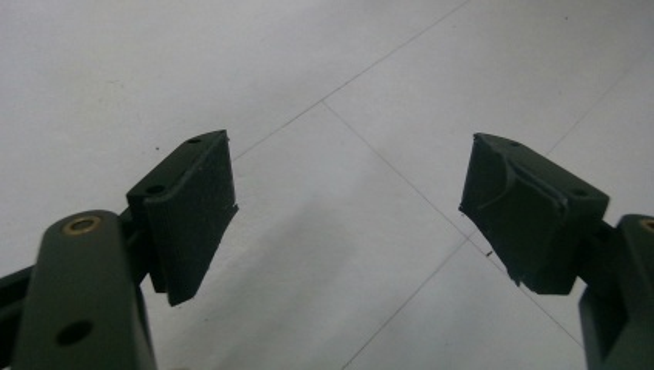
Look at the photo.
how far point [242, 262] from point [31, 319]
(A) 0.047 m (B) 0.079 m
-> (B)
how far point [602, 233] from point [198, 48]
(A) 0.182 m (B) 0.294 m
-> (A)
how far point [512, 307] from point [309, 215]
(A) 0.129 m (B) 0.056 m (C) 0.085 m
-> (C)
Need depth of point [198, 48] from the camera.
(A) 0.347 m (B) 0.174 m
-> (B)
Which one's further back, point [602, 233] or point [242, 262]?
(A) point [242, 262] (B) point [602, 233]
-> (A)
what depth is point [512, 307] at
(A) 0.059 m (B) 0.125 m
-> (B)
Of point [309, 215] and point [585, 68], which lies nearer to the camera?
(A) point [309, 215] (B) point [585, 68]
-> (A)
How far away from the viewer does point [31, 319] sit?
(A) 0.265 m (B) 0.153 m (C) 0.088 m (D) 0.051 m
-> (D)
